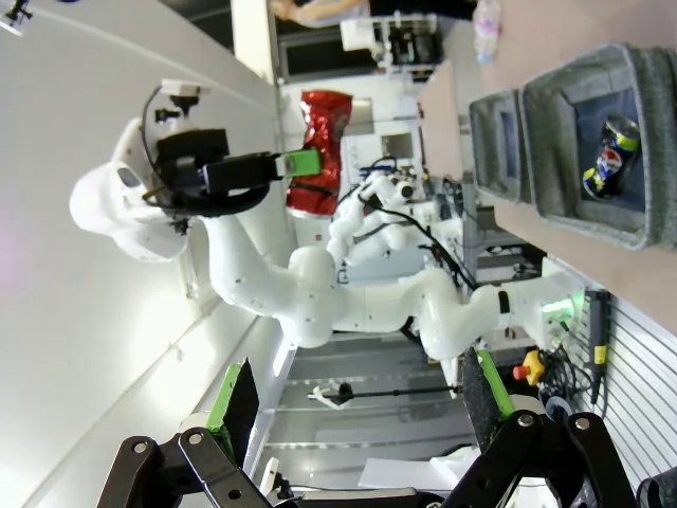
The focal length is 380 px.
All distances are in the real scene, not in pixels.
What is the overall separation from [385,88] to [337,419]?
5085 mm

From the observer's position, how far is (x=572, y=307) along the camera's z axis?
81.2 cm

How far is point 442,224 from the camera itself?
2072mm

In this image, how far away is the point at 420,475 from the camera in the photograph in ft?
3.58

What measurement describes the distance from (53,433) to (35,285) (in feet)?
2.22

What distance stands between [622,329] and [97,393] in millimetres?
2163

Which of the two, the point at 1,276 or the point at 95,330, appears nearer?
the point at 1,276

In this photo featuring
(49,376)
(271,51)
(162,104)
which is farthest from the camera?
(271,51)

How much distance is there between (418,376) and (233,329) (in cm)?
220.2

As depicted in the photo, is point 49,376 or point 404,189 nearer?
point 49,376

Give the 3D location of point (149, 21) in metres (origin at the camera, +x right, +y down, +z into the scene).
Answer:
(-1.405, -1.813, 2.266)

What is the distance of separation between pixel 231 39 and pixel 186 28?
9.578 ft

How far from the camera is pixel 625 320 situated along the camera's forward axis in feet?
2.00

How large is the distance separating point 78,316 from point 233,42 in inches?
213.18

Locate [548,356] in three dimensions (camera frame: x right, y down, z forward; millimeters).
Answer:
(587, 257, 946)

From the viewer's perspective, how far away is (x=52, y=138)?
1.47 m

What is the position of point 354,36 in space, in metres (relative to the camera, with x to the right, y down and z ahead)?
(0.276, -3.494, 5.274)

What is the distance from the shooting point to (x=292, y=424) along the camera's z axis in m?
3.90

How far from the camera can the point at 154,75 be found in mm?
2424

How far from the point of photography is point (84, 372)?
159.8cm

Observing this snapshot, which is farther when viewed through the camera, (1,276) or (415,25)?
(415,25)

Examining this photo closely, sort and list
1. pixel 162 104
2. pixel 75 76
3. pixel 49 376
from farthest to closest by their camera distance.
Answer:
1. pixel 75 76
2. pixel 49 376
3. pixel 162 104

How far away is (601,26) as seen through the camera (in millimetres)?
367
